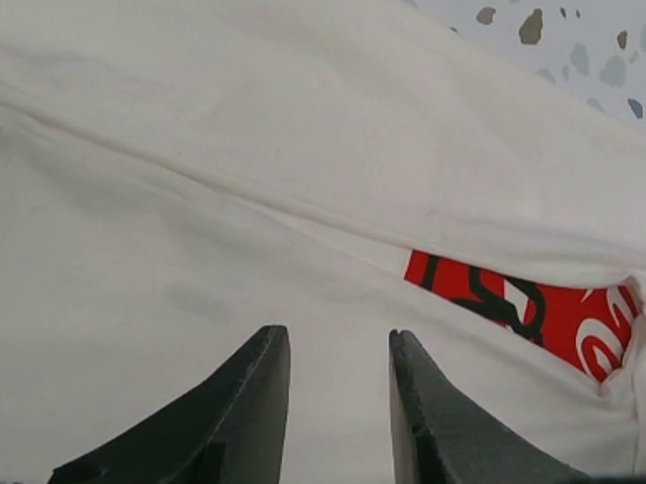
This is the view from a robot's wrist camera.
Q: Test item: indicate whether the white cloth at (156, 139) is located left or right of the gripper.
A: left
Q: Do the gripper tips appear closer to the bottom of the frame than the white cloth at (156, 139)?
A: yes
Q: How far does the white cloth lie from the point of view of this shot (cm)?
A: 26.5 centimeters
